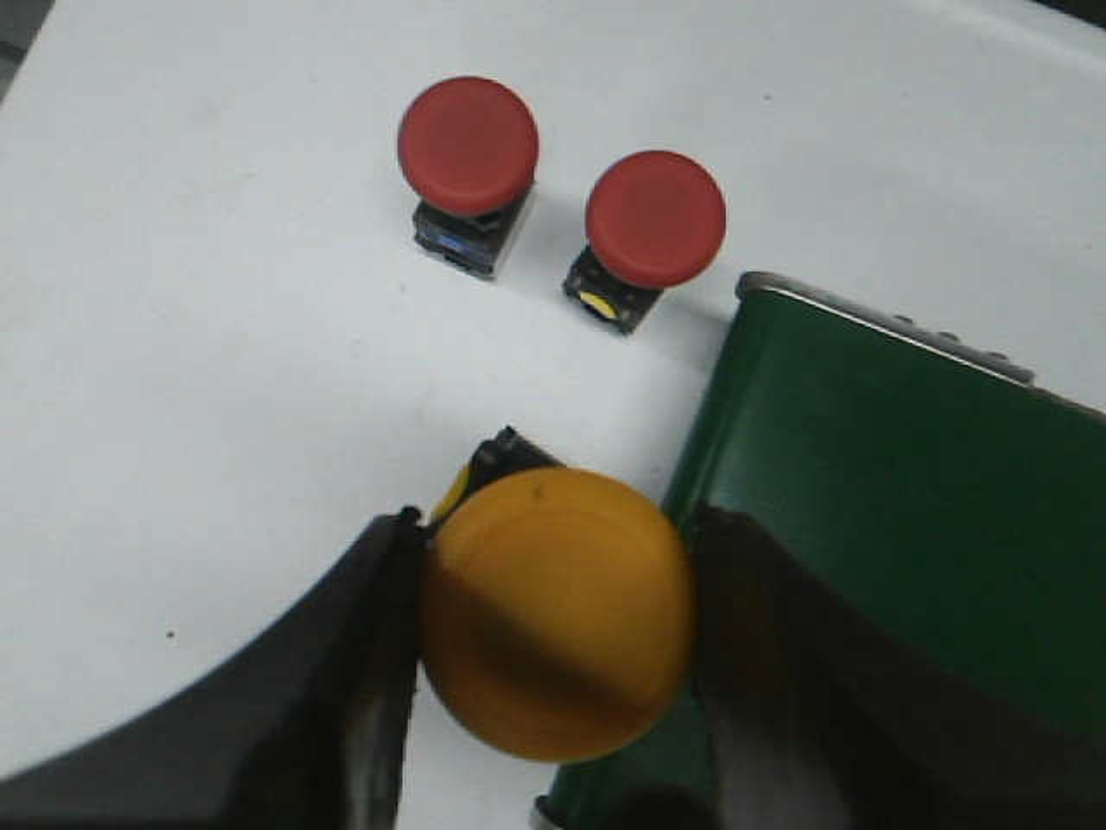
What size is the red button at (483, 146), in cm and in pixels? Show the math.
Real size ≈ 3.7 cm
Edge pixels: (398, 146), (536, 146)
Size in the image = 536 − 398 = 138 px
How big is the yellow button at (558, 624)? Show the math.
Real size ≈ 3.9 cm
Edge pixels: (558, 469), (558, 761)
Size in the image = 761 − 469 = 292 px
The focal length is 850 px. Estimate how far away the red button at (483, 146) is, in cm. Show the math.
Depth = focal length × real size ÷ size in the image = 850 × 3.7 ÷ 138 = 22.8 cm
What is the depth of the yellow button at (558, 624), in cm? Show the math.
Depth = focal length × real size ÷ size in the image = 850 × 3.9 ÷ 292 = 11.4 cm
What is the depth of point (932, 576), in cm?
22.7
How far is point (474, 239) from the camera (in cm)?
26.4
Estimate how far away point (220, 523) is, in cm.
28.6
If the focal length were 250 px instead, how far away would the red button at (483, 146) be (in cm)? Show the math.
Depth = focal length × real size ÷ size in the image = 250 × 3.7 ÷ 138 = 6.7 cm
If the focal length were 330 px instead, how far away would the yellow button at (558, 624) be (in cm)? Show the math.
Depth = focal length × real size ÷ size in the image = 330 × 3.9 ÷ 292 = 4.4 cm
